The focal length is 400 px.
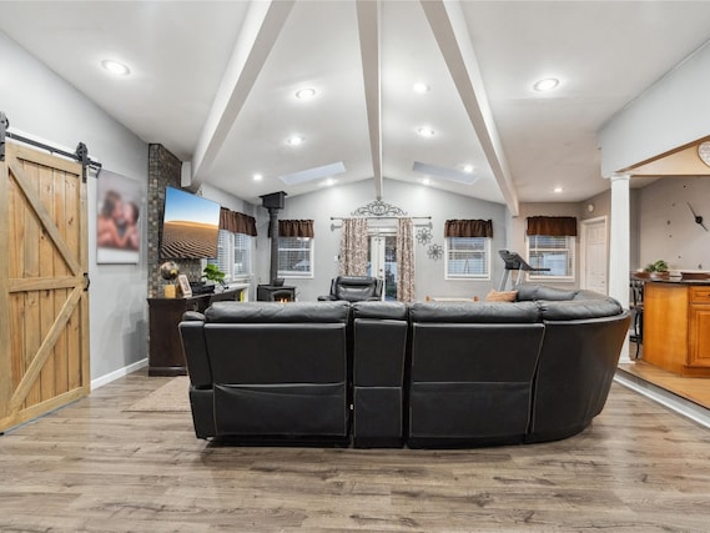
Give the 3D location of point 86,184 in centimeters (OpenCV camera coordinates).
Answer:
(-235, -72, 354)

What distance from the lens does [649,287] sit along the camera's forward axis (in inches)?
166

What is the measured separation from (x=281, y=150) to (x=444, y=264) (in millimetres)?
4184

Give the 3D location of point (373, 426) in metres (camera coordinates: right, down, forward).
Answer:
(0.12, 0.98, 2.43)

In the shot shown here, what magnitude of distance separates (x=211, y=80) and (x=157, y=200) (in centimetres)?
186

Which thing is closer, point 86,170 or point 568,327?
point 568,327

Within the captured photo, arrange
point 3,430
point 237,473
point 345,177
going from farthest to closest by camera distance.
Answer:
1. point 345,177
2. point 3,430
3. point 237,473

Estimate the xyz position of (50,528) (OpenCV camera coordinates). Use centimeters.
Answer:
(-132, 114, 176)

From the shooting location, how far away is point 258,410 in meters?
2.42

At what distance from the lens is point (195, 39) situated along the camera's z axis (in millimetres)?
2838

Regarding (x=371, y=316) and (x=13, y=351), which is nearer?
(x=371, y=316)

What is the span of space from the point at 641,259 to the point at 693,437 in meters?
4.08

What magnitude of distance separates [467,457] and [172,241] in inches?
155

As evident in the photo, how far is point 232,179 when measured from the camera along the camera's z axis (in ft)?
20.7

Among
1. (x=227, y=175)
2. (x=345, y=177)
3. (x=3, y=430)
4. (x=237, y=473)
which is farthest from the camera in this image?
(x=345, y=177)

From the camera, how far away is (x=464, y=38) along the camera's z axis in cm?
276

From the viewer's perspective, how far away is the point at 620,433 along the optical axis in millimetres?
2647

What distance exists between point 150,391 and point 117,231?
1.60 m

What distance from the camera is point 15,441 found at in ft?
8.59

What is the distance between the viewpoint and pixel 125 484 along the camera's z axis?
82.3 inches

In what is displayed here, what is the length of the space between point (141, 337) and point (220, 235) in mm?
2584

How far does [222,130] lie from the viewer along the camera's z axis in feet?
12.1
